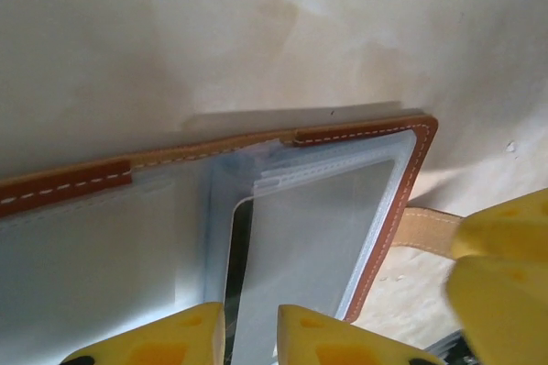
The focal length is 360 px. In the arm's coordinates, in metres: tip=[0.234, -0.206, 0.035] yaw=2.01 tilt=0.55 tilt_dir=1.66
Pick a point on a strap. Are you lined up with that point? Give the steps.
Strap: at (426, 229)
Spot straight below the gripper: (230, 288)
Error right in the picture ≈ 0.084 m
Error up in the picture ≈ -0.013 m, ignoring height (the point only appears above the landing spot because of the viewpoint)
Picture right, in the arm's axes = (cos(yaw), sin(yaw)) = (cos(2.01), sin(2.01)) = (-0.425, 0.905)
Picture up, in the arm's axes = (-sin(yaw), cos(yaw)) = (-0.905, -0.425)
Move = error right × picture right + error up × picture up = 0.084 × (-0.425, 0.905) + (-0.013) × (-0.905, -0.425) = (-0.024, 0.082) m
Target = tip + move = (0.234, -0.206) + (-0.024, 0.082) = (0.210, -0.124) m
Length of the move = √((-0.024)² + 0.082²) = 0.085 m
Lined up (within 0.02 m)? 0.085 ≥ 0.02, so no
